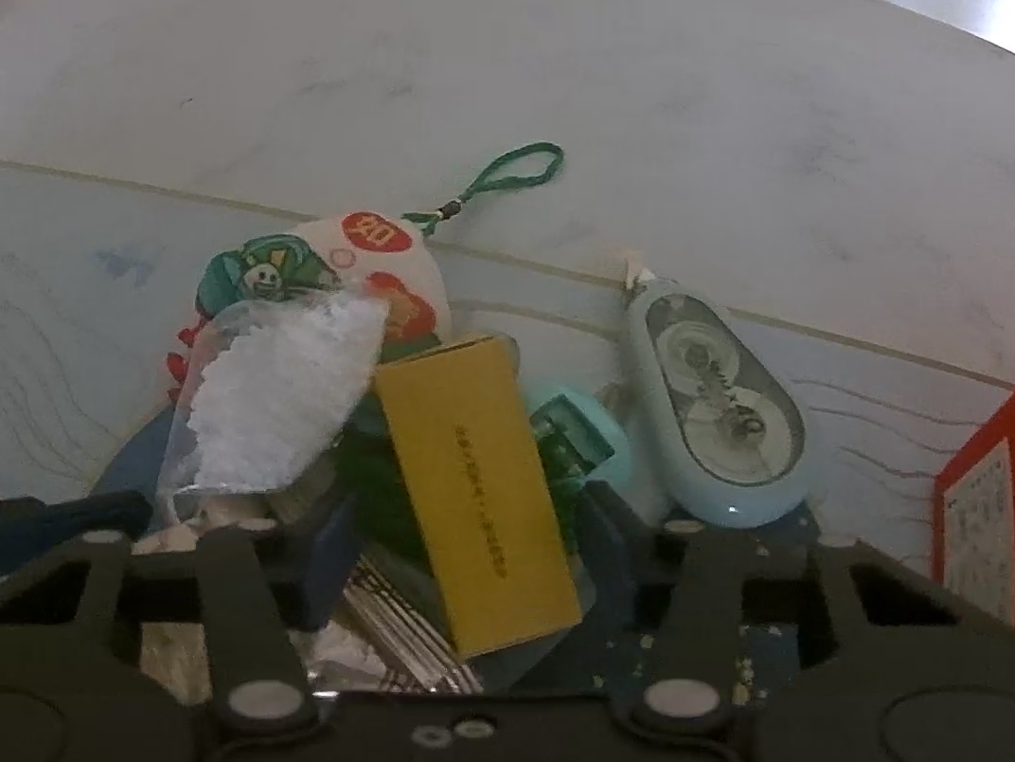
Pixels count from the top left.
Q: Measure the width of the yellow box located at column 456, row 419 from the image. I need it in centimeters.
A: 3.0cm
